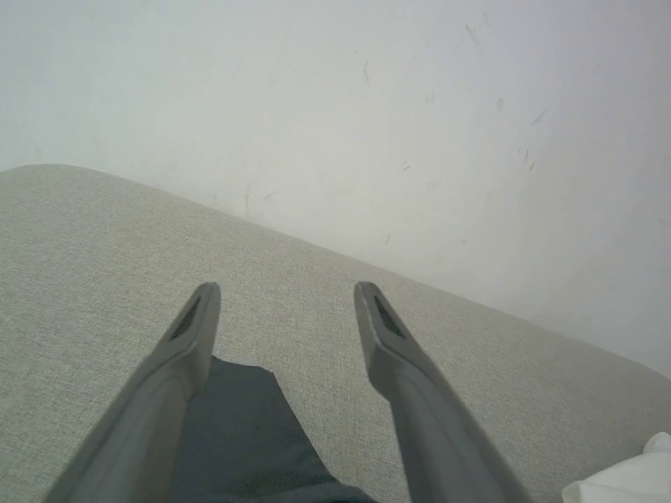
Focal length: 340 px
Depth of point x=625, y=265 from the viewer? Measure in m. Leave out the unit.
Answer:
0.657
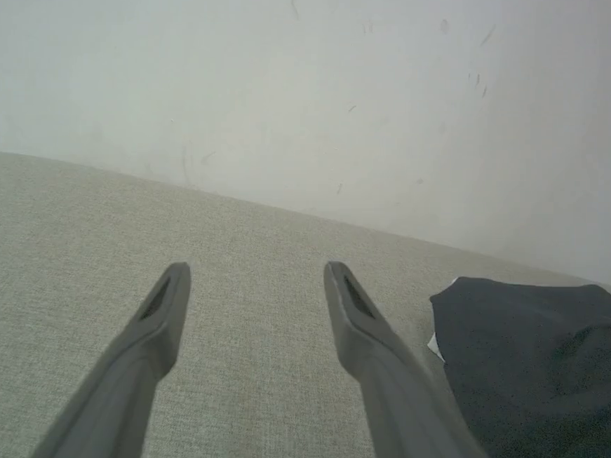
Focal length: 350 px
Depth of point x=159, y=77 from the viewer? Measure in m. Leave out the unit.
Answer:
0.473
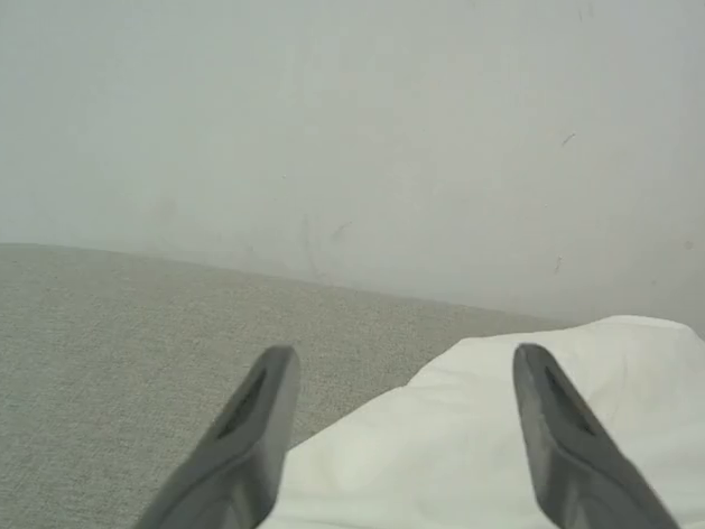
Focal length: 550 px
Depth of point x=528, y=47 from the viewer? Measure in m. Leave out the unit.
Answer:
0.465
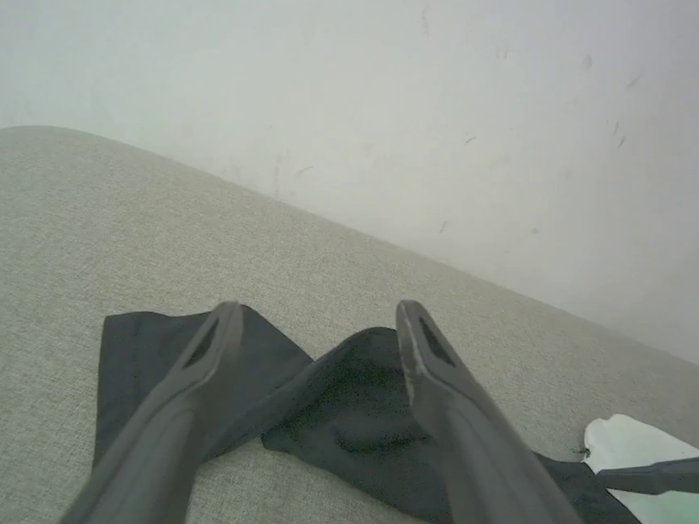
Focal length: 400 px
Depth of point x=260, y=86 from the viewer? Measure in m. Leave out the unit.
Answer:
0.522
